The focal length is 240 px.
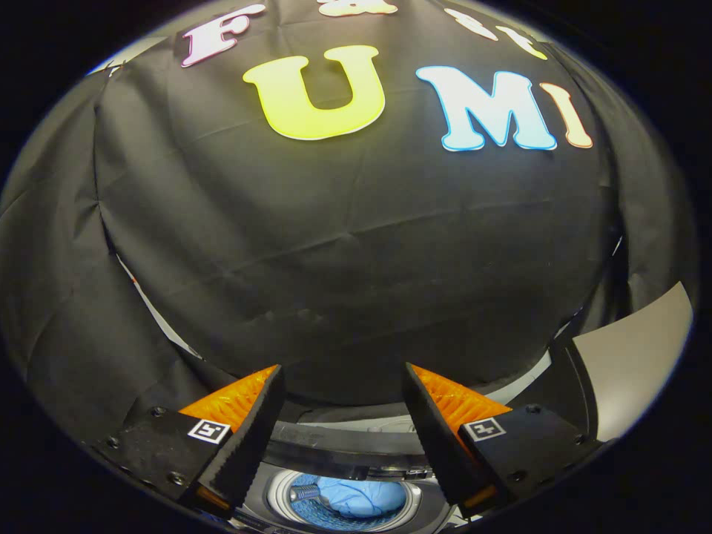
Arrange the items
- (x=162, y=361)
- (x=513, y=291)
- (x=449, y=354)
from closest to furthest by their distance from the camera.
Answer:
1. (x=162, y=361)
2. (x=513, y=291)
3. (x=449, y=354)

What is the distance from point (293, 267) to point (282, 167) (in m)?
0.289

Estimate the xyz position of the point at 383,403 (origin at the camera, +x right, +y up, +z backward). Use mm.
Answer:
(128, -699, -930)

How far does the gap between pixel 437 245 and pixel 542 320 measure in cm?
64.4

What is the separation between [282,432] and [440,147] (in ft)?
2.471

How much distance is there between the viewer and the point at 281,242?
0.578m

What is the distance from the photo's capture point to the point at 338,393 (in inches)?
33.72

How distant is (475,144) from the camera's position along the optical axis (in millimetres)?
481

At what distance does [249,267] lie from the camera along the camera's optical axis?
0.582 metres

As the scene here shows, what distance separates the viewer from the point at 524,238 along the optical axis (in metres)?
0.591

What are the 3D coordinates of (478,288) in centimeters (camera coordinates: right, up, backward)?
(37.6, -7.3, -67.5)

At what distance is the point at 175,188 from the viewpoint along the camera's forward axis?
427mm

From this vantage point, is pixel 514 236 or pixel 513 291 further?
pixel 513 291

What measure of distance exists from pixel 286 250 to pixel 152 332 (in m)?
0.465

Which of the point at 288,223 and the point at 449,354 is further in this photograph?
the point at 449,354

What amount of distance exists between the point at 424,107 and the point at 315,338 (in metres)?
0.792

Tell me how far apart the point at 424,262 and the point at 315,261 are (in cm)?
28.9

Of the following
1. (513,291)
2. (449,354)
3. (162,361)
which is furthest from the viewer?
(449,354)

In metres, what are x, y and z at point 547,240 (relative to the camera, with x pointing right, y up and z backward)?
(0.602, 0.103, -0.584)

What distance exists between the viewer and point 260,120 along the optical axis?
431 mm

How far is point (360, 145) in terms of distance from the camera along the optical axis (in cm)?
49.7

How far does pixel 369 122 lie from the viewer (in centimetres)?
46.9

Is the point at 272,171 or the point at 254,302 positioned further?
the point at 254,302
